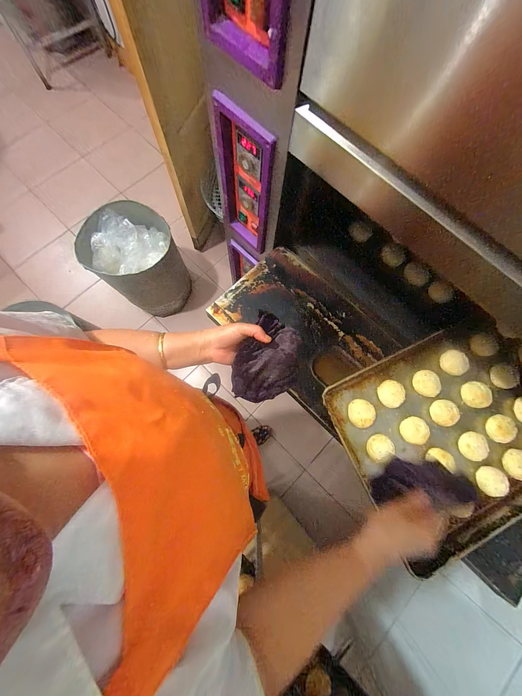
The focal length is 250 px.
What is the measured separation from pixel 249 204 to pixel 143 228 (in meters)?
0.834

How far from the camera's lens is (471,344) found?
629mm

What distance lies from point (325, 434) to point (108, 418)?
1.359m

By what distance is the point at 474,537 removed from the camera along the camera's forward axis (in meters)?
0.516

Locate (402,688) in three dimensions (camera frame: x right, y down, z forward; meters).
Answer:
(0.403, 0.971, 0.712)

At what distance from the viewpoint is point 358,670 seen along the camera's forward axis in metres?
0.772

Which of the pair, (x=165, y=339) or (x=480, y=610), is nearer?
(x=165, y=339)

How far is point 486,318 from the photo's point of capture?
0.612m

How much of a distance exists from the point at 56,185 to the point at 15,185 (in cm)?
21.7

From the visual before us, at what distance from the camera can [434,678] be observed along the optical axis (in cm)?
68.6

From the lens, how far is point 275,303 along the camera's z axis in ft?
2.122

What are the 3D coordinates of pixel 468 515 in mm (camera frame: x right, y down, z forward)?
(452, 364, 543)

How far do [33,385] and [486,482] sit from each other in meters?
0.803

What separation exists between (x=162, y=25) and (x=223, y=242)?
974 millimetres

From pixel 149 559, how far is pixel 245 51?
57.4 centimetres

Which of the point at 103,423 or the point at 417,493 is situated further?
the point at 417,493

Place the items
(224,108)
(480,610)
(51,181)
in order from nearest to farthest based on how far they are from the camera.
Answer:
1. (224,108)
2. (480,610)
3. (51,181)

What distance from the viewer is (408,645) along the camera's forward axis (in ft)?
2.574

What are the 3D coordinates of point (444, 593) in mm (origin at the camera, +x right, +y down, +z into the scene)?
(598, 798, 812)

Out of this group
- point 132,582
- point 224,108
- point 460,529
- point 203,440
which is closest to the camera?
point 132,582

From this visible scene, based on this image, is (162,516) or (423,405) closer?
(162,516)

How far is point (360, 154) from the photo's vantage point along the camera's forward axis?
1.107 feet

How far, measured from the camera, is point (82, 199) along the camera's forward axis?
1.665 metres
